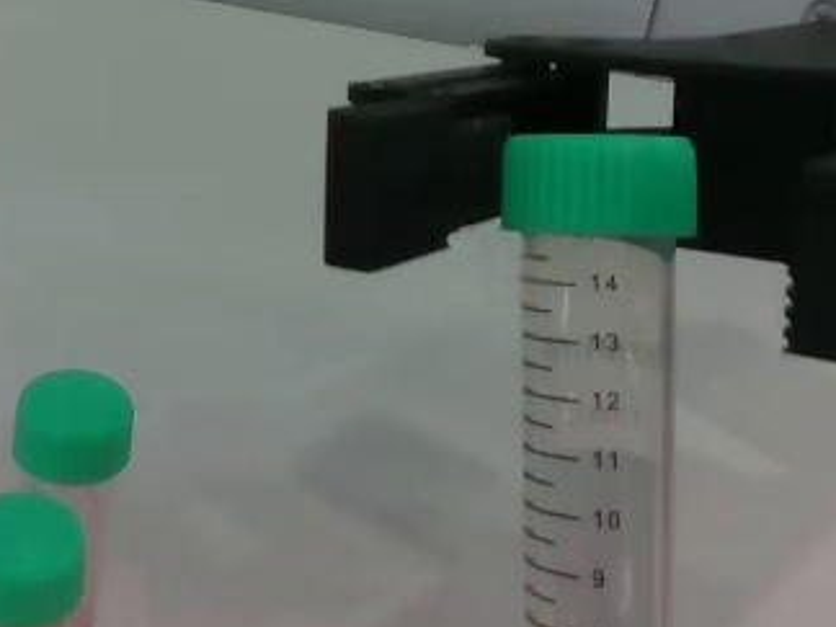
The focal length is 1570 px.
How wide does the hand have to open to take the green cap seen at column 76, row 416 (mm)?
roughly 20mm

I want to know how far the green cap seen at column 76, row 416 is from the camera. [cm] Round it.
roughly 27cm

